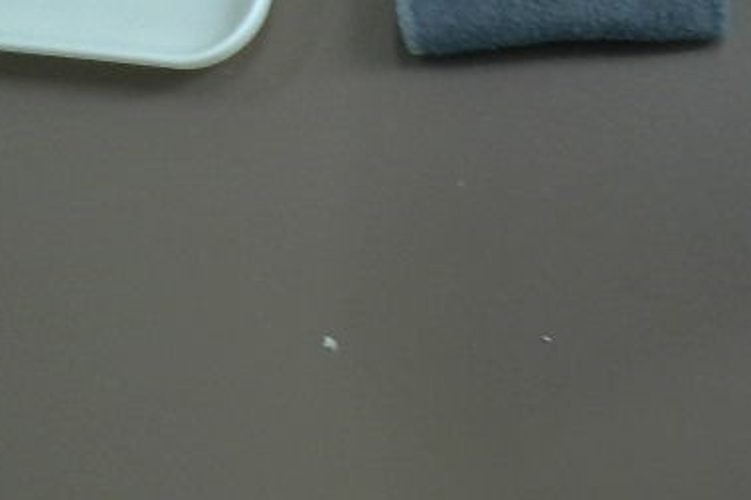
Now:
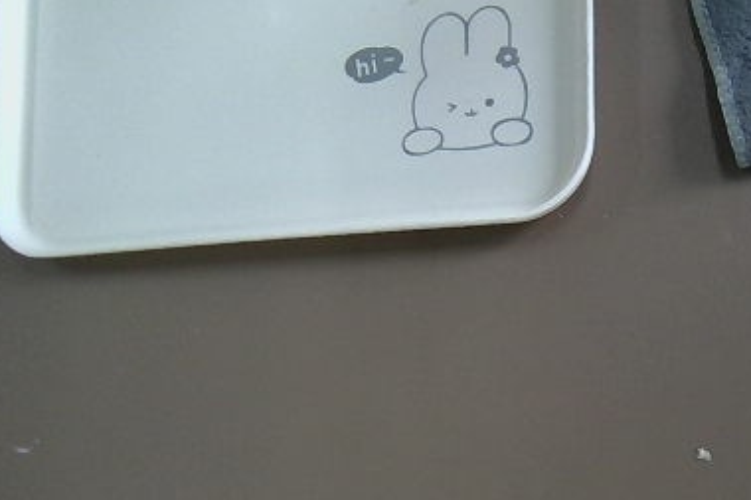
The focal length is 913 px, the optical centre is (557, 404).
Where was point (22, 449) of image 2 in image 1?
out of view
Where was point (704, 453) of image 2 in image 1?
[330, 342]
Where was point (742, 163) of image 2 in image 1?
[412, 48]
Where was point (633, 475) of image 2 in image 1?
[256, 352]
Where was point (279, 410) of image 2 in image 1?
out of view
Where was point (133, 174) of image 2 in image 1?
out of view
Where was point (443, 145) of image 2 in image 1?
out of view
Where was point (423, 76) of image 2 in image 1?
out of view
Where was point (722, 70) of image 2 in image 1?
out of view
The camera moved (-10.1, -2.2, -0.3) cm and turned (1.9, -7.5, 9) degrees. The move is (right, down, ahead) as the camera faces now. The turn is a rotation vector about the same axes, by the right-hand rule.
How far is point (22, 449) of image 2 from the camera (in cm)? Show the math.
In image 1: out of view, so can't triangulate
Estimated depth ≈ 45.3 cm
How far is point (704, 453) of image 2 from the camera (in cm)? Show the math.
In image 1: (330, 342)
Lens distortion: small
With the camera's turn undone = (330, 342) rotated by (-1.9, 7.5, -9) degrees = (449, 400)
Shift in x = 449 - 704 = -255 px
Pixels from centre = 449 - 557 = -108 px
Depth = (focal length × move right - pixels from centre × move ahead) / shift = (913 × (-10.1) - (-108) × (-0.3)) / (-255) = (-9221.3 - 32.4) / (-255) = -9253.7 / (-255) = 36.3 cm
